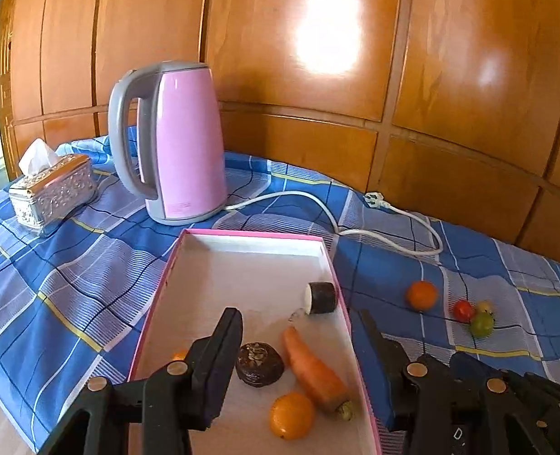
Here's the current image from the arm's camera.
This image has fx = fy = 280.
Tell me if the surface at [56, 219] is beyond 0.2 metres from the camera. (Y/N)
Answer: Y
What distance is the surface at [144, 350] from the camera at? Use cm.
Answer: 20.3 centimetres
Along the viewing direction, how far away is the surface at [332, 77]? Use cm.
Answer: 45.0 centimetres
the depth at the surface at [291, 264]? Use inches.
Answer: 13.7 inches
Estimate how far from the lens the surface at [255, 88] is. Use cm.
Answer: 49.8 centimetres
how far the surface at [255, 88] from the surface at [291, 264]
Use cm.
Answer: 35.7 centimetres
